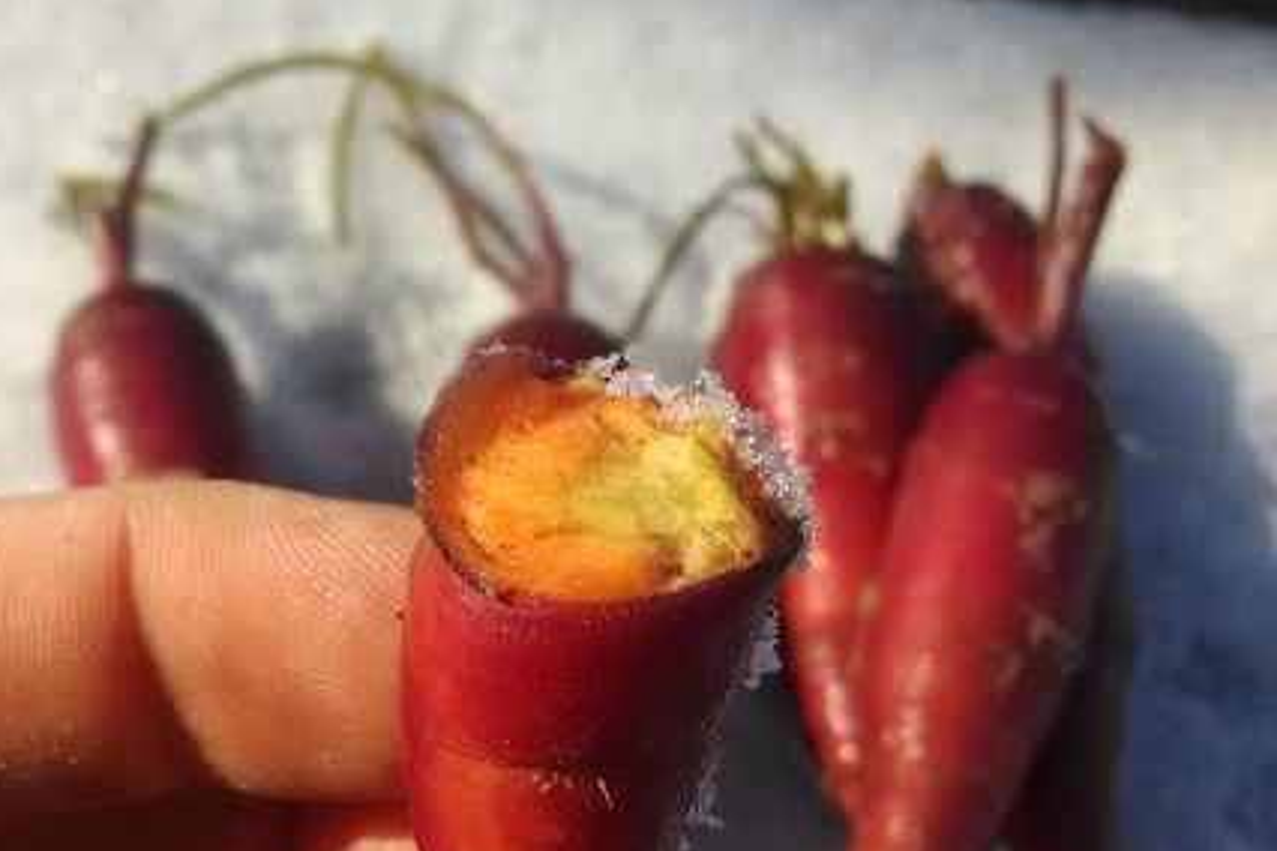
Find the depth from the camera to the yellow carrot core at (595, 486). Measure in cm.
17.1
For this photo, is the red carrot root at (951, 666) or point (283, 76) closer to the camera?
red carrot root at (951, 666)
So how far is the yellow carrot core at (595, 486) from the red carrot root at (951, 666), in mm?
119
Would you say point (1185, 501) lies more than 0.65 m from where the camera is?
No.
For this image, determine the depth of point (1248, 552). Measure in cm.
32.4
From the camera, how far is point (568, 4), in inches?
14.5
